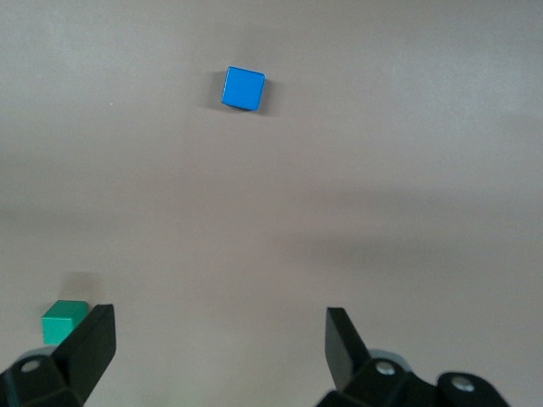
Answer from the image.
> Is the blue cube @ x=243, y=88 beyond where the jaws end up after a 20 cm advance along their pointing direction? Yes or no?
yes
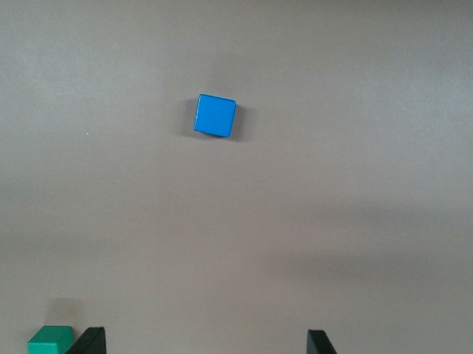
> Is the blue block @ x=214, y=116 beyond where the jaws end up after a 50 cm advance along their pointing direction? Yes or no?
no
